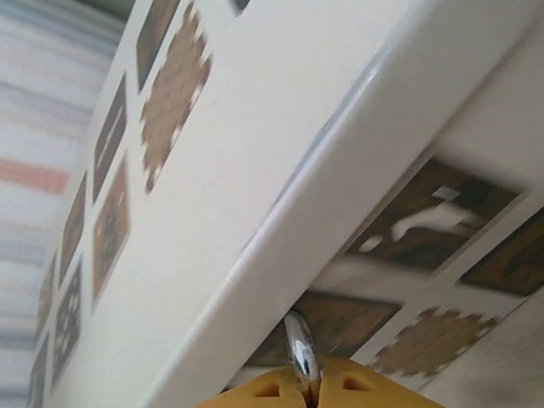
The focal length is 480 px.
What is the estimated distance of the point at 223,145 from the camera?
3.51 inches

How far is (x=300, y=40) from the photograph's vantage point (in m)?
0.073

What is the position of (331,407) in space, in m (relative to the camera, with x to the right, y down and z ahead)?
(0.009, 0.031, 0.073)

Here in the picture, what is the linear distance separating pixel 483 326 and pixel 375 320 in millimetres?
37

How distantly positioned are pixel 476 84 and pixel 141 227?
8.8 centimetres

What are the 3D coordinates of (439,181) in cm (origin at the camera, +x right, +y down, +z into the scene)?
(2.7, -0.4, 7.6)

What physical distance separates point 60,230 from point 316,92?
8.37 inches

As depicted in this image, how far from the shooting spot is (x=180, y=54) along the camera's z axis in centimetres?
12.6

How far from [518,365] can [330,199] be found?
0.082 m

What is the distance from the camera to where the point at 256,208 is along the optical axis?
0.239 feet

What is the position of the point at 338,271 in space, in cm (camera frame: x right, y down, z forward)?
(1.2, 1.2, 8.8)

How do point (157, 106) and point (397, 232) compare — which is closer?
point (397, 232)

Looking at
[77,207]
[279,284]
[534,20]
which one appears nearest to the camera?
[534,20]

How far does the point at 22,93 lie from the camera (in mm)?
721

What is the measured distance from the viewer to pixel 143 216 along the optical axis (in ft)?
0.405

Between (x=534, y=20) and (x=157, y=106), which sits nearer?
(x=534, y=20)

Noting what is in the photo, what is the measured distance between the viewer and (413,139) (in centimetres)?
6.6

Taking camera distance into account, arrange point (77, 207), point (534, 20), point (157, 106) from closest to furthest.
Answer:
point (534, 20)
point (157, 106)
point (77, 207)

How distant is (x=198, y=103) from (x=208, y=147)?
0.051ft

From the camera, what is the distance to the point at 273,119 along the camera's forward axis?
2.93 inches

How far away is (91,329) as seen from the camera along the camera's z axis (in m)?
0.148

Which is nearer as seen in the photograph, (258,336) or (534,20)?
(534,20)

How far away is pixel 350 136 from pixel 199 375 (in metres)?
0.059
